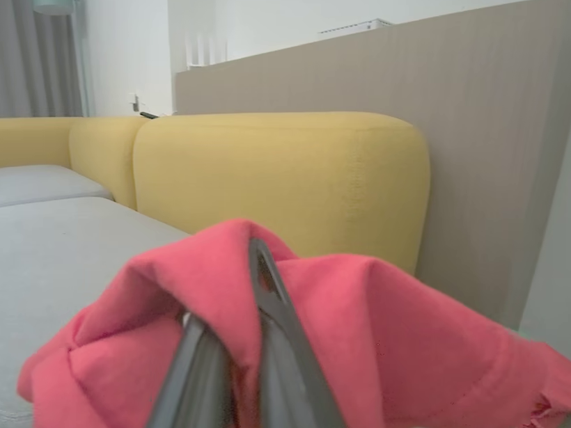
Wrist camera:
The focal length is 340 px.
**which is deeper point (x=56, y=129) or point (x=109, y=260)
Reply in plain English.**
Point (x=56, y=129) is the more distant one.

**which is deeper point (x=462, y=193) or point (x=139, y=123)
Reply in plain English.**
Point (x=139, y=123) is the more distant one.

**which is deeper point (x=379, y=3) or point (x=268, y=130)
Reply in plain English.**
Point (x=379, y=3) is the more distant one.

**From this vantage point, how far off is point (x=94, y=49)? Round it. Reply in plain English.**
Its depth is about 240 cm.

